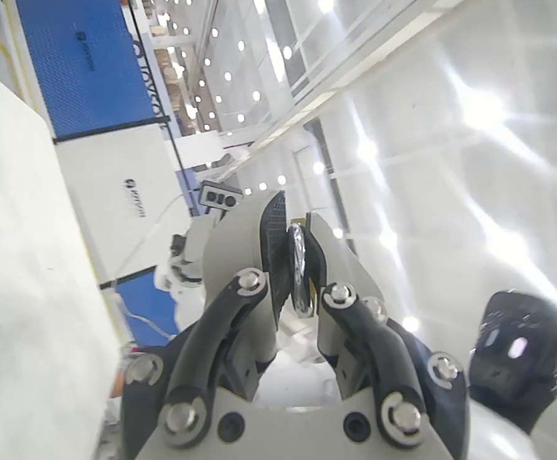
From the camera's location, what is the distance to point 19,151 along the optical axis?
50.4 cm

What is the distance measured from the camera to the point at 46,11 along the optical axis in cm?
260.8

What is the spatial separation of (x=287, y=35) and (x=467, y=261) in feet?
15.825

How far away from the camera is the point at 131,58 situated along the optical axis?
113.54 inches

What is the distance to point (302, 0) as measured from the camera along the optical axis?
14.990ft

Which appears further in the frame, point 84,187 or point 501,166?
point 501,166

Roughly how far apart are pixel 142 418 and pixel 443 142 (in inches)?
201.62

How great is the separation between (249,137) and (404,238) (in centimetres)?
363.0

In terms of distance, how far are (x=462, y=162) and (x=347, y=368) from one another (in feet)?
16.610

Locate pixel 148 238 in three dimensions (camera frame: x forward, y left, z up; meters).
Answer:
(3.132, 1.325, -0.088)

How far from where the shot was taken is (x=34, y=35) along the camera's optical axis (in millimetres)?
2607

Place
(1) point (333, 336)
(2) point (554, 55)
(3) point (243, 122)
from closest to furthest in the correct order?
(1) point (333, 336), (2) point (554, 55), (3) point (243, 122)

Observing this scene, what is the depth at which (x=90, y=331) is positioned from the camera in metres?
0.598

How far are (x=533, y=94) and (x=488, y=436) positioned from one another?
496.8cm

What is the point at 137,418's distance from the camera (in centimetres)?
6.9

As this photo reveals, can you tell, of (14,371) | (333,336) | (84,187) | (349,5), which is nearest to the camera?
(333,336)

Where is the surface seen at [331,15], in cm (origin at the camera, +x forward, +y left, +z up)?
(455.4, -84.5, 343.7)

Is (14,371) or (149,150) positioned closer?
(14,371)

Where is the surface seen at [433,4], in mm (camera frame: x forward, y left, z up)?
(3684, -2102, 3063)

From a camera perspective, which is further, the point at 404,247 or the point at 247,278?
the point at 404,247

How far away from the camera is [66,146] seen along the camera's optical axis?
111.20 inches

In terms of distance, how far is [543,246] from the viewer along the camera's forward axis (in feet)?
12.746

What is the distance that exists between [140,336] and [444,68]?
209.57 inches
